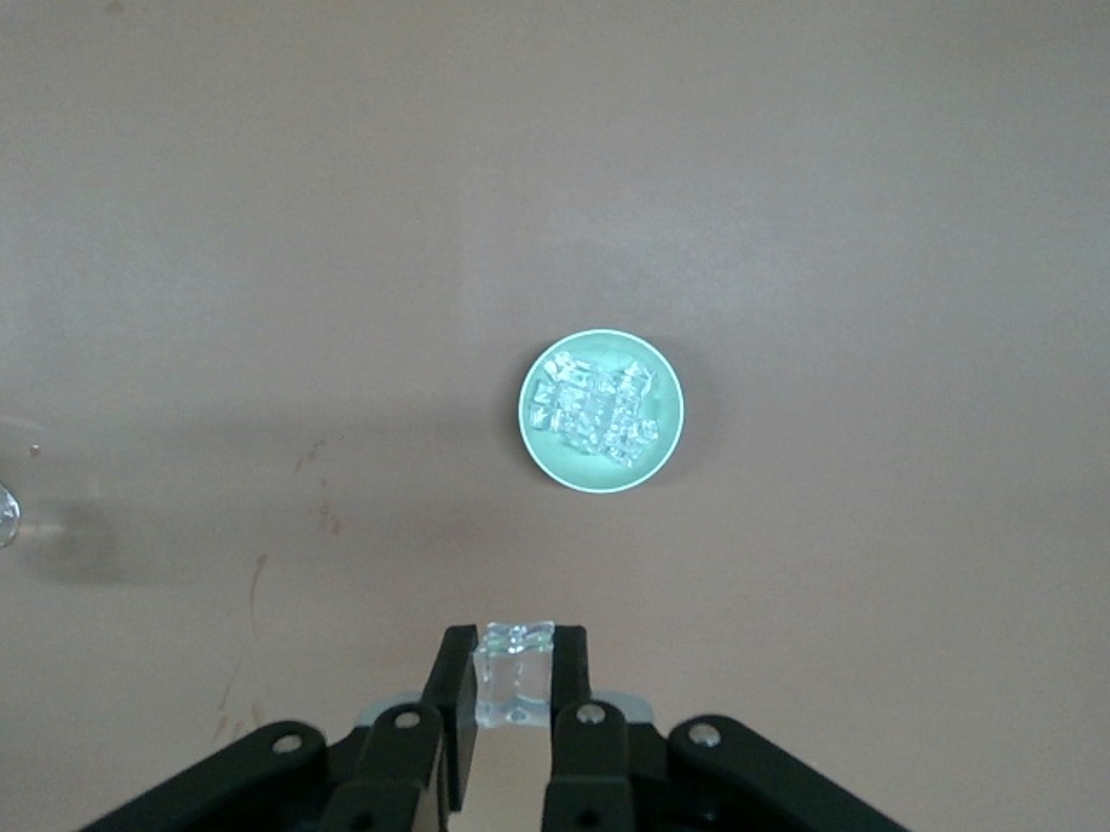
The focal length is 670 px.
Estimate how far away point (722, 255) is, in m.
0.58
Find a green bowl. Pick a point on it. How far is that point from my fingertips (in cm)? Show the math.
Where the fingertips would meet: pixel (514, 663), depth: about 16.4 cm
Green bowl: pixel (607, 347), depth: about 56.6 cm
Ahead = object depth - fingertip depth = 56.6 - 16.4 = 40.2 cm
Right of the fingertips: about 5.2 cm
Down from the fingertips: about -12.0 cm
Straight-line distance = sqrt(ahead^2 + right^2 + down^2) = sqrt(40.2^2 + 5.2^2 + (-12.0)^2) = 42.3 cm
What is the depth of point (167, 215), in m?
0.58
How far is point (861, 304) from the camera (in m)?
0.58
